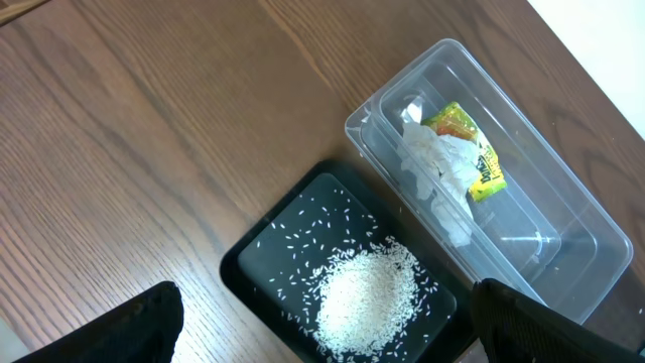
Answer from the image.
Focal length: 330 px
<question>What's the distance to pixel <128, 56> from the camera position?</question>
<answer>15.6 in</answer>
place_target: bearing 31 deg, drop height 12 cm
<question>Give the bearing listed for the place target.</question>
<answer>31 degrees</answer>
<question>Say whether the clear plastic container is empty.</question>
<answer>No, it isn't.</answer>
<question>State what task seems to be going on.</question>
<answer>The gripper seems to be handling or about to move the black tray of white grains, perhaps while tidying up.</answer>
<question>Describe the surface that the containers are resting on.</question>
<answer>They are on a brown surface with a wood-grain look.</answer>
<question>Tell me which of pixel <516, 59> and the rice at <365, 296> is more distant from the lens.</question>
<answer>pixel <516, 59></answer>
